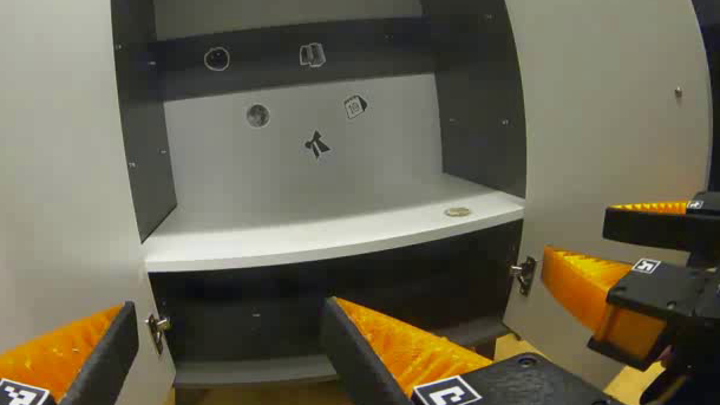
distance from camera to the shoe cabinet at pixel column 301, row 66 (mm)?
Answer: 568 mm.
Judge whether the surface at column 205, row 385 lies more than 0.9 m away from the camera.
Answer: No.
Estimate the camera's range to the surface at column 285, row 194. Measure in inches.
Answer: 23.9 in.
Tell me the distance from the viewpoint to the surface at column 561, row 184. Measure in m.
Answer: 0.362 m.
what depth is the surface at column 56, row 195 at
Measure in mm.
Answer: 186 mm.
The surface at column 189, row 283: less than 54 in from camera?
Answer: Yes.
